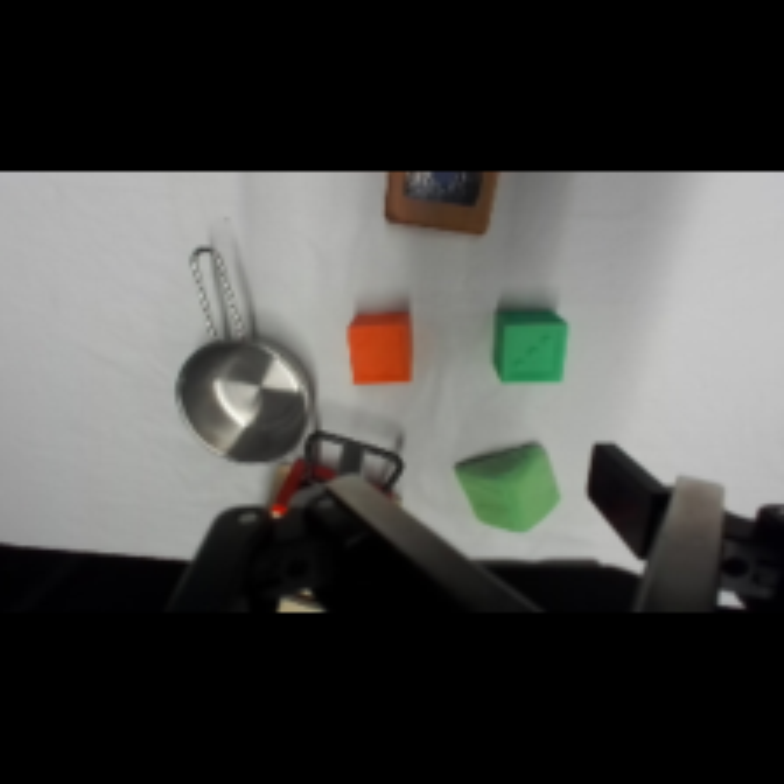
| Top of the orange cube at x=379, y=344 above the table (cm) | 5 |
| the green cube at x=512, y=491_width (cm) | 10 |
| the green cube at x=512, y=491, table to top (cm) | 4 |
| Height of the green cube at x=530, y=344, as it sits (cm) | 5 |
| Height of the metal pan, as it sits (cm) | 4 |
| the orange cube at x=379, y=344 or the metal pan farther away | metal pan |
